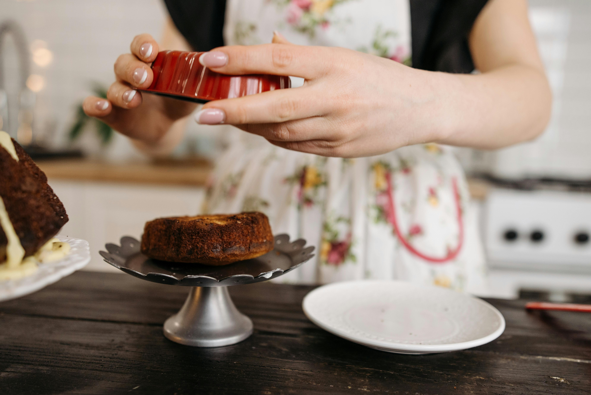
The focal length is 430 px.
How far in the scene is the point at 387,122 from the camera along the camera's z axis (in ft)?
1.62

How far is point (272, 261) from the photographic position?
56 centimetres

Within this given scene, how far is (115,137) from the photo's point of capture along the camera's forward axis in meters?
2.03

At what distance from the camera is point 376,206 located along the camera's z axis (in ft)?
2.91

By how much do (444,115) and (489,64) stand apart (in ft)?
1.21

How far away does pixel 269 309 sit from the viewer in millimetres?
617

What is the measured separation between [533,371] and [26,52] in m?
2.43

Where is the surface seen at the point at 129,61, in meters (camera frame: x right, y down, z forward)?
(-0.19, -0.16, 0.51)

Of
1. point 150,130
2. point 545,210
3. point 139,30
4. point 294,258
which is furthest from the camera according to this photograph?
point 139,30

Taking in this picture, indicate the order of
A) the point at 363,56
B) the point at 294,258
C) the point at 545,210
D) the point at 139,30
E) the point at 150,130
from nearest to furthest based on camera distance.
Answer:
the point at 363,56
the point at 294,258
the point at 150,130
the point at 545,210
the point at 139,30

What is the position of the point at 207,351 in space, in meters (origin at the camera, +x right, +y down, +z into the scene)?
(-0.10, 0.17, 0.49)

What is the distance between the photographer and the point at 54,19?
81.7 inches

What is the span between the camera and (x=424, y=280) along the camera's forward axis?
853 millimetres

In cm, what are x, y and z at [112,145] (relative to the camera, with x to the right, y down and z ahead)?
(-86, -24, 205)

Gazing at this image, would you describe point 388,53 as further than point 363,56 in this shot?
Yes

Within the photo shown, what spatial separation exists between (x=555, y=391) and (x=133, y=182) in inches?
55.1

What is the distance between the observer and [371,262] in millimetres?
868

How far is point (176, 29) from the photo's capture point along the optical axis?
990mm

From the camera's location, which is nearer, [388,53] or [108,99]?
[108,99]

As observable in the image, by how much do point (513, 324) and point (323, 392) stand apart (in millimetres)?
327

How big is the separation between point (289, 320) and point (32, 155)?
1464 mm

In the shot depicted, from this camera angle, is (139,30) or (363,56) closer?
(363,56)

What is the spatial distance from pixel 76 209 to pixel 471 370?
1.50 metres
